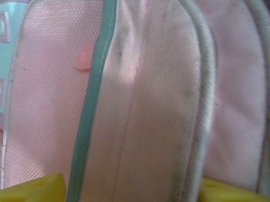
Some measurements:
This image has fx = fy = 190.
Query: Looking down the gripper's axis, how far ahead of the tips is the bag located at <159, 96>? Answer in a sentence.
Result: For the fingertips to be even with the bag located at <159, 96>, the arm must advance 0.4 in.
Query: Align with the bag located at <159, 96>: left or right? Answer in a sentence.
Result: To bring the tool in line with the bag located at <159, 96>, nudge it right.
